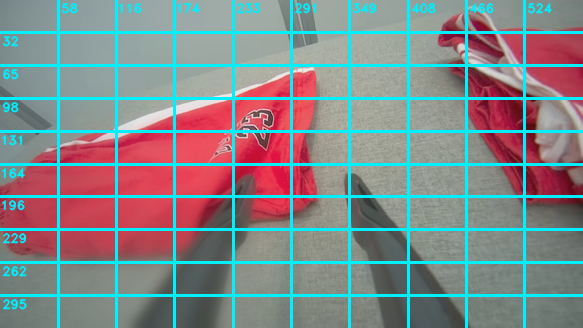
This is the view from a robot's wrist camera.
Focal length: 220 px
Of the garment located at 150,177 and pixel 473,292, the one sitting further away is the garment located at 150,177.
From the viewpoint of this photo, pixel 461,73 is 0.186 meters away.
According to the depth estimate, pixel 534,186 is 0.121 meters from the camera.
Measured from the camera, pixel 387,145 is 0.168 meters away.
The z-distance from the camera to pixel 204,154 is 0.192 meters.
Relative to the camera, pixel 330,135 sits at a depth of 0.189 meters.
